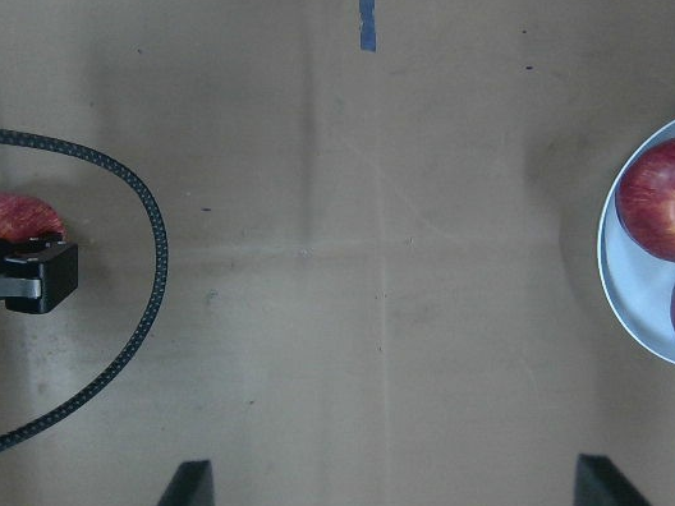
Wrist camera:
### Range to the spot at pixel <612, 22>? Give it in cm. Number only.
39.7

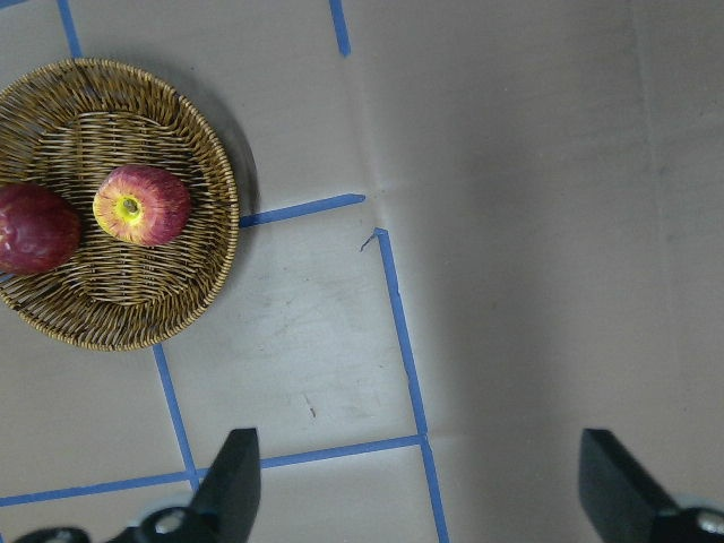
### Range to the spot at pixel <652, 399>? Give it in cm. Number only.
48.5

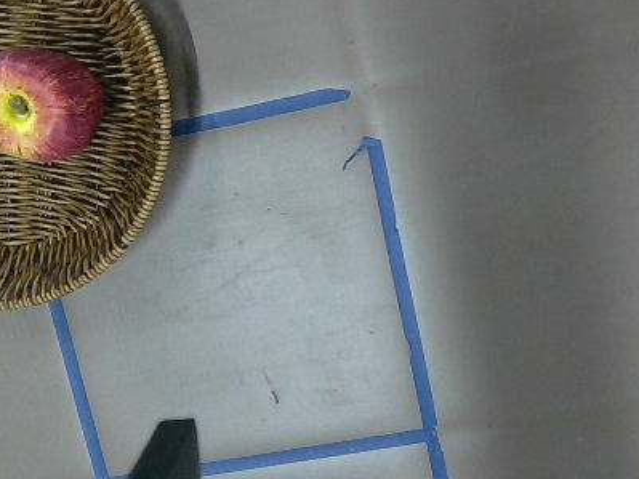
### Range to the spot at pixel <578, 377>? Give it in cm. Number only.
49.4

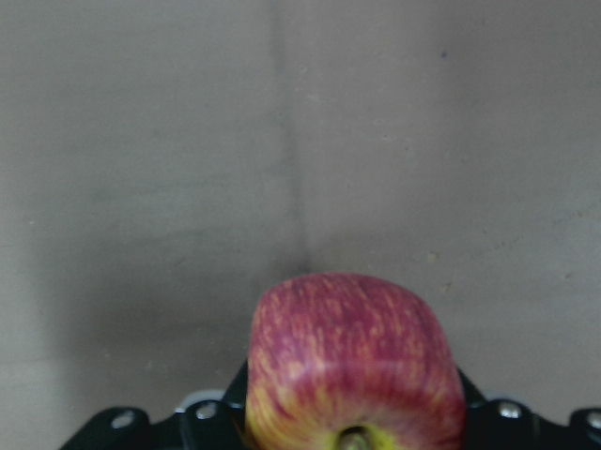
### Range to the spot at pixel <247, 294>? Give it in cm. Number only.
18.6

